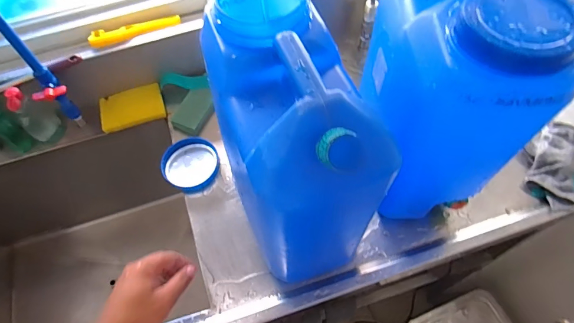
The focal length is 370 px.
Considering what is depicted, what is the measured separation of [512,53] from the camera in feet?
1.25

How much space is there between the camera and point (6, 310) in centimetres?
97.6

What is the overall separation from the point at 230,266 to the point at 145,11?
1.985ft

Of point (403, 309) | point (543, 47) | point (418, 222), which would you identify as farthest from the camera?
point (403, 309)

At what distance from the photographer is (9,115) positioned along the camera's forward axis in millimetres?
746

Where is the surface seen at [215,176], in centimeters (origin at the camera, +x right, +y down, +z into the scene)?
(-15.7, 3.3, 78.2)

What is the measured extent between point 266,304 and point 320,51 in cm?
44.0

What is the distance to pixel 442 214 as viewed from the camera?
0.74 m

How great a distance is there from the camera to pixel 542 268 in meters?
0.95

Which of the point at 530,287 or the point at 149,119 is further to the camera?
the point at 530,287

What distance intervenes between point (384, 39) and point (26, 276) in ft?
3.82

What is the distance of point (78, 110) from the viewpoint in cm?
81.6

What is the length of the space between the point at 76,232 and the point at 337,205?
1049mm

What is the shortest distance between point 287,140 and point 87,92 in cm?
67.4

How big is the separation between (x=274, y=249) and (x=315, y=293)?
0.15 meters

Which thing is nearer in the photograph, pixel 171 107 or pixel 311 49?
pixel 311 49

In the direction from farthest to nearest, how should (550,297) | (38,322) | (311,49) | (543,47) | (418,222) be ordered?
(38,322) > (550,297) > (418,222) > (311,49) > (543,47)

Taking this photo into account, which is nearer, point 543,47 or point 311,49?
point 543,47

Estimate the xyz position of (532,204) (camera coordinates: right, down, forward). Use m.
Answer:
(0.469, 0.082, 0.747)

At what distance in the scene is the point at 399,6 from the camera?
1.767 ft

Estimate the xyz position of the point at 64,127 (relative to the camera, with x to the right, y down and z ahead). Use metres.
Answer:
(-0.537, -0.081, 0.843)

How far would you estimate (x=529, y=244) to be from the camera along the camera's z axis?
97.9cm

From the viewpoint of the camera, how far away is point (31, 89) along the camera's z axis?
0.74 metres
